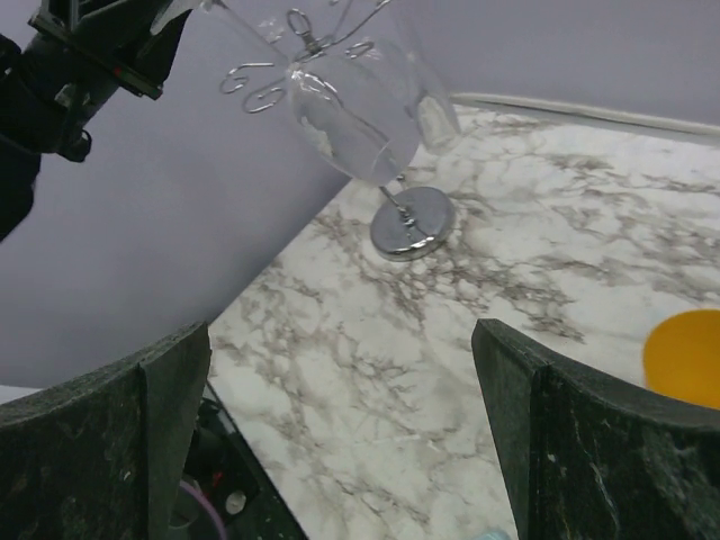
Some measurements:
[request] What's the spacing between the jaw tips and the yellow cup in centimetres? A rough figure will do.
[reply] approximately 28 cm
